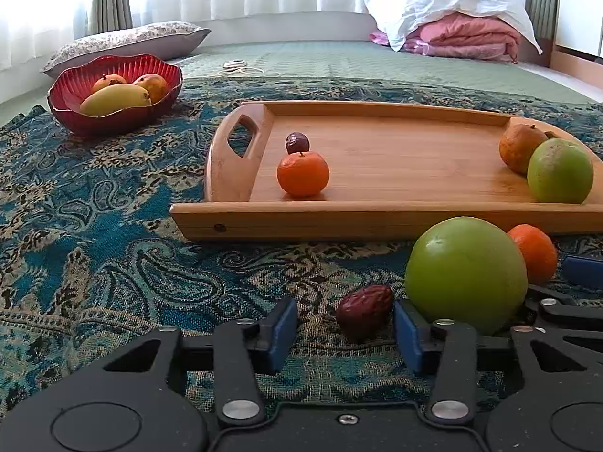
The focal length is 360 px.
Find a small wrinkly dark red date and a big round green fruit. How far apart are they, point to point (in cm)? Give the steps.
Small wrinkly dark red date: pixel (364, 310), depth ≈ 15.4 cm
Big round green fruit: pixel (465, 275), depth ≈ 14.0 cm
Offset across the image ≈ 4.4 cm
Depth offset = 15.4 - 14.0 = 1.4 cm
Total distance = √(offset across the image² + depth offset²) = √(4.4² + 1.4²) = 4.6 cm
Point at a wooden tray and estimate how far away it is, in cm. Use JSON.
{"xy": [397, 225], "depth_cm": 21.6}
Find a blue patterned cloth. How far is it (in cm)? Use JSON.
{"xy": [87, 253], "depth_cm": 18.3}
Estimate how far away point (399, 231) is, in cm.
21.9
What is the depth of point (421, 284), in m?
0.150
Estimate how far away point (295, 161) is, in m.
0.240
